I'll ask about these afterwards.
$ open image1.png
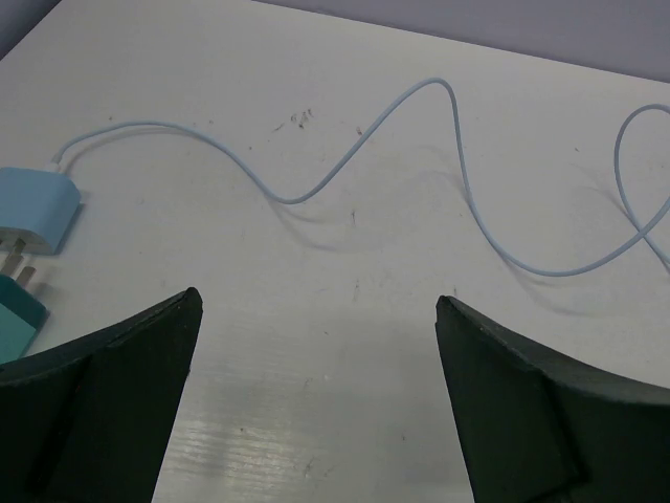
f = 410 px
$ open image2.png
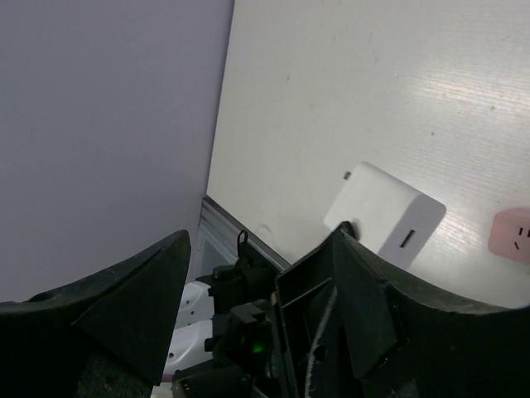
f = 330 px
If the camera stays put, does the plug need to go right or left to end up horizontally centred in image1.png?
right

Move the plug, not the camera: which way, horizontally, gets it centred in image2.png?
left

